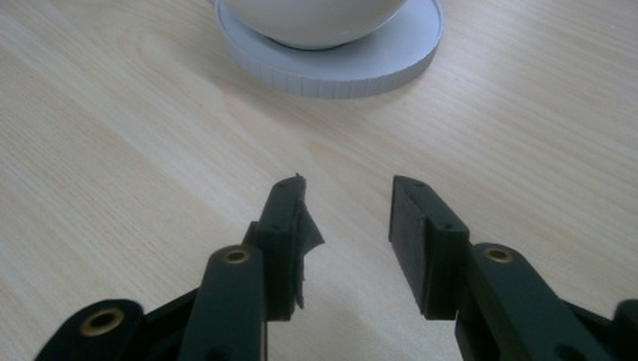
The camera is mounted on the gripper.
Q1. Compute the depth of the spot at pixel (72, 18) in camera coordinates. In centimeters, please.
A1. 24.1 centimeters

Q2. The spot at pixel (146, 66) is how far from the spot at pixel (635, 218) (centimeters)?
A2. 30.6 centimeters

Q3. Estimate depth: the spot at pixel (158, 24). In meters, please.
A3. 0.242 meters

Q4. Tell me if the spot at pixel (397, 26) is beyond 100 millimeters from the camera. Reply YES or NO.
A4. YES

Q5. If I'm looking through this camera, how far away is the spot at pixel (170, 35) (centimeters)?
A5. 23.7 centimeters

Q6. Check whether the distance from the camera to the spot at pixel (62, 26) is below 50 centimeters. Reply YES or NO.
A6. YES

